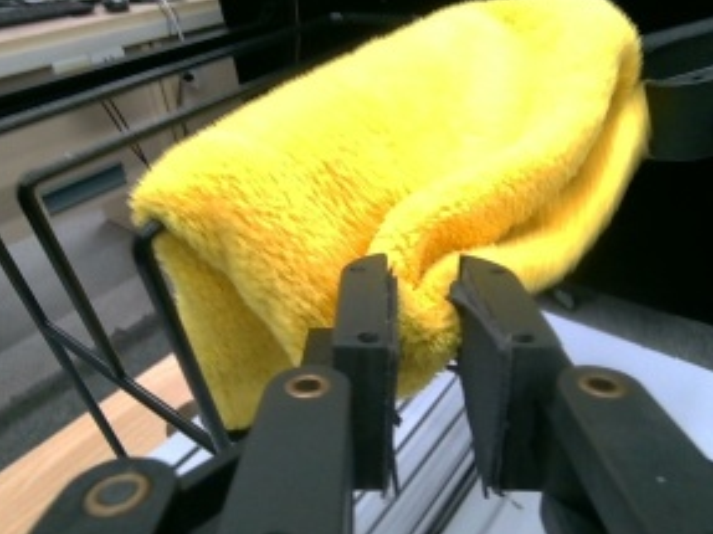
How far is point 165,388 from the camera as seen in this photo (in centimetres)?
46.2

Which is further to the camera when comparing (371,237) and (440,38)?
(440,38)

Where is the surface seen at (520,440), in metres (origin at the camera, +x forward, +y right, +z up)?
(0.074, 0.023, -0.024)

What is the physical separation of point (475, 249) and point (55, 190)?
1.427 metres

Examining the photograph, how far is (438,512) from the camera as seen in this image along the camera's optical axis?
13.01 inches

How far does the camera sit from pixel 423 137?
0.127 meters

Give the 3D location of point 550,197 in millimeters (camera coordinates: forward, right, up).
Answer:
(128, 46, 17)

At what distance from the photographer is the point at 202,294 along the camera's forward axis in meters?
0.105

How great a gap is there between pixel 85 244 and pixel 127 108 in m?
0.716

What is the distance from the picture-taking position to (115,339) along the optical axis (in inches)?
58.53

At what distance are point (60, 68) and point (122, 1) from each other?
328 mm

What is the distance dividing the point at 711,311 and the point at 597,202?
1274 millimetres

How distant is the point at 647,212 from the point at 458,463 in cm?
99.6

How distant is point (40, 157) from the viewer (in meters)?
1.267

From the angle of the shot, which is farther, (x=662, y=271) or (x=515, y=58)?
(x=662, y=271)

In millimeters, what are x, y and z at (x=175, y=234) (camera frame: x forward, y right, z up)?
(98, -33, 6)

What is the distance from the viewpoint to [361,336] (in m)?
0.075

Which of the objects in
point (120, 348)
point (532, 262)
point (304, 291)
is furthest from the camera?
point (120, 348)

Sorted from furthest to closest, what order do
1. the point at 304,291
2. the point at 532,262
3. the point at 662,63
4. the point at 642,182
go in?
the point at 642,182
the point at 662,63
the point at 532,262
the point at 304,291

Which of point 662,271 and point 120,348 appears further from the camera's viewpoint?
point 120,348

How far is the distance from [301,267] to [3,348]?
167.4 cm

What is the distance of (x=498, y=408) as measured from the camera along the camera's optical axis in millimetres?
74

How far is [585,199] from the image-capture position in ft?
0.461
